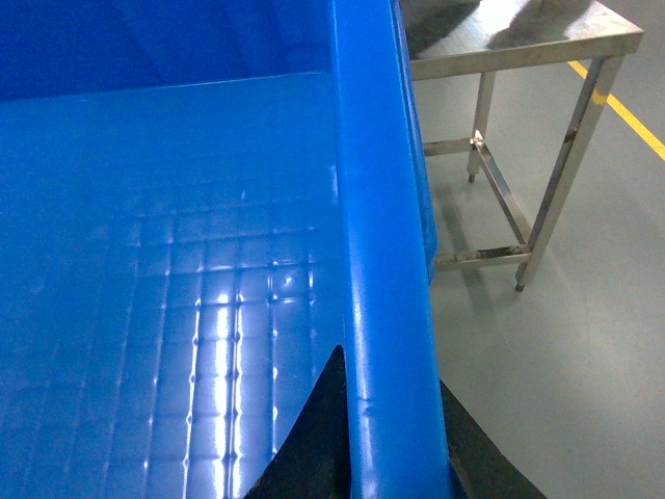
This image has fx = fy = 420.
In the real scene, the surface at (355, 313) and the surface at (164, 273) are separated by 20.7 cm, point to point.
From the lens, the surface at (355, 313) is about 7.5 cm away.
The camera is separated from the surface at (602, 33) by 77.0 cm.
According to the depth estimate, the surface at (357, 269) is 7.7 cm from the camera.
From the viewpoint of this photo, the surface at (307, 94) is 28.9 cm away.
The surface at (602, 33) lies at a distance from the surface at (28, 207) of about 93.3 cm.
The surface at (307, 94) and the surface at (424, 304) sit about 24.9 cm from each other.
